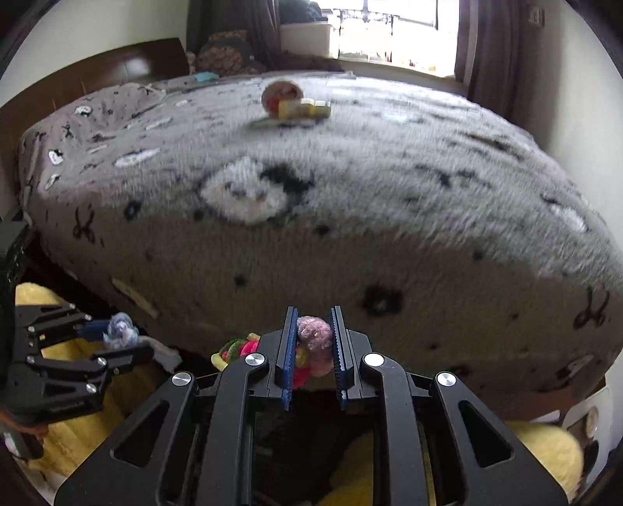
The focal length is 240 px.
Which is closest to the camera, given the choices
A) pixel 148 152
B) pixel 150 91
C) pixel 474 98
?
pixel 148 152

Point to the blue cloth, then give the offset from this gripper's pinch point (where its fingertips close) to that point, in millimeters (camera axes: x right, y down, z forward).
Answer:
(120, 335), offset (-150, 26, 8)

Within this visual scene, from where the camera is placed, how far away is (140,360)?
0.139m

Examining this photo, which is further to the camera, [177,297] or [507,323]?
[177,297]

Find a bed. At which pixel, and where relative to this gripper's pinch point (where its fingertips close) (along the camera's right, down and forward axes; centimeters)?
[350, 253], offset (2.5, -3.8, 2.4)

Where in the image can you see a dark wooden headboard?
[97, 78]

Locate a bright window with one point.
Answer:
(389,30)

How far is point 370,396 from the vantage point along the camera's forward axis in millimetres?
63

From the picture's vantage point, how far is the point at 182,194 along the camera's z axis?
0.188m

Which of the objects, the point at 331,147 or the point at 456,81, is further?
the point at 456,81

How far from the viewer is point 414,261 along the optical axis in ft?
0.473

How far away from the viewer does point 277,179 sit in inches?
7.21

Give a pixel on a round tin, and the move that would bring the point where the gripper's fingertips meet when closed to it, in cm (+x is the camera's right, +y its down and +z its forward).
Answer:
[282, 95], offset (-4.6, -29.4, 19.1)

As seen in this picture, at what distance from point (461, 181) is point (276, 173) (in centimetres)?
16.8

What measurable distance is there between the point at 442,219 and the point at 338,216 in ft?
0.244

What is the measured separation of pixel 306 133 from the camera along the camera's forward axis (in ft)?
0.884

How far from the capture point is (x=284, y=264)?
0.162m

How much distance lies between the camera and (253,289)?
0.173 m

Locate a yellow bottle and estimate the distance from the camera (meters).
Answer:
(304, 109), 0.316 meters

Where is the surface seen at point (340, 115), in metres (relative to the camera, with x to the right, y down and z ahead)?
(0.050, -0.233, 0.346)

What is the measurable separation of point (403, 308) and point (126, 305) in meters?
0.365

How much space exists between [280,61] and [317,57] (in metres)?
0.270

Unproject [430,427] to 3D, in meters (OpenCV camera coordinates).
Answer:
(0.037, 0.053, 0.054)
